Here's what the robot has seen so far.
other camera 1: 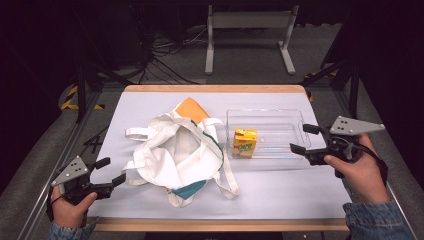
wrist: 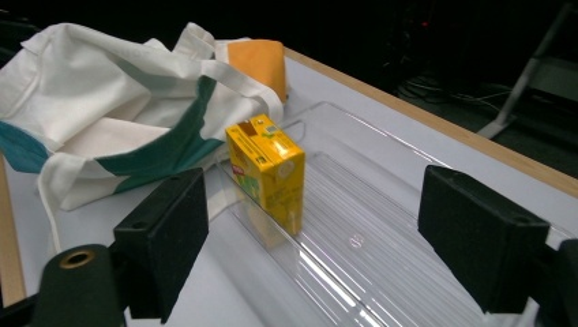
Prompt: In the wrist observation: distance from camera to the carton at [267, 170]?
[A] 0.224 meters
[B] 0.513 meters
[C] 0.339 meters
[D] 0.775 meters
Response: [A] 0.224 meters

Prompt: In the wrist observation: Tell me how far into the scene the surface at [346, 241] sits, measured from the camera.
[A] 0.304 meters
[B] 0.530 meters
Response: [A] 0.304 meters

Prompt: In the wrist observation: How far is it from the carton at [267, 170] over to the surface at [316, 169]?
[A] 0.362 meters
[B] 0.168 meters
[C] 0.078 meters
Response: [B] 0.168 meters

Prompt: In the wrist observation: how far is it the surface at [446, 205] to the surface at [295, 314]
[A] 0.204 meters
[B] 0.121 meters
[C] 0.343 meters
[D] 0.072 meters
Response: [A] 0.204 meters

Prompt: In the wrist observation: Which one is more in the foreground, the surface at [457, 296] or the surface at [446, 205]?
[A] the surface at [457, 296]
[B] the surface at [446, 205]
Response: [B] the surface at [446, 205]

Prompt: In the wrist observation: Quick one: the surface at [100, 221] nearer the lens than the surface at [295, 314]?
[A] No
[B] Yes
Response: [A] No

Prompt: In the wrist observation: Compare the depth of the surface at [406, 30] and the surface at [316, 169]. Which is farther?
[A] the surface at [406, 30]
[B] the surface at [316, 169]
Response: [A] the surface at [406, 30]

